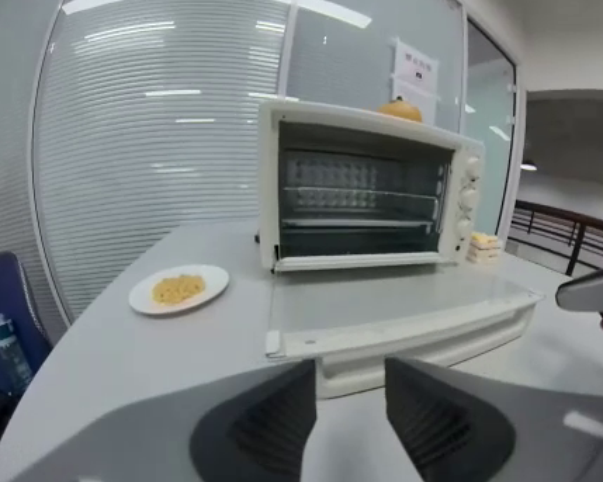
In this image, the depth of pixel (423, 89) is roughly 88 cm.
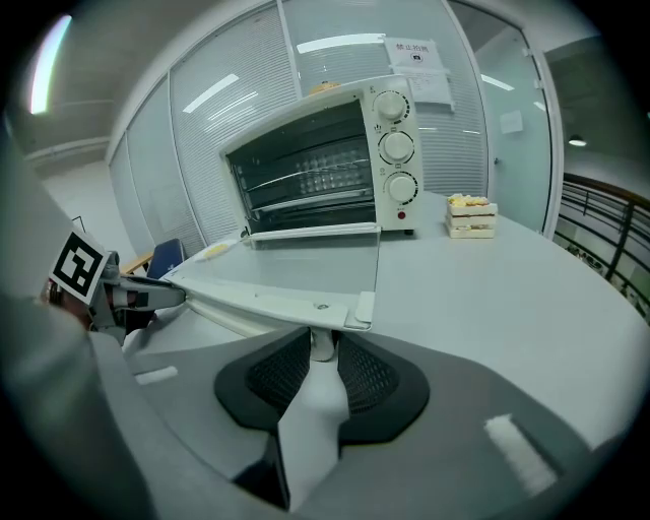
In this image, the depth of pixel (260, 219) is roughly 39 cm.
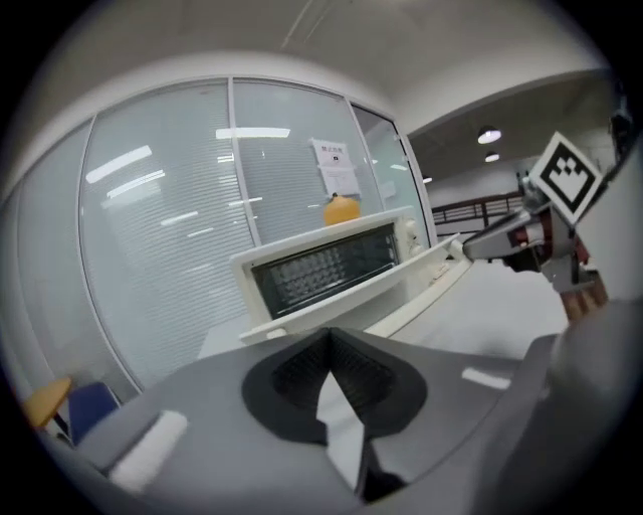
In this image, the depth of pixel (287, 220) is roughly 85 cm.
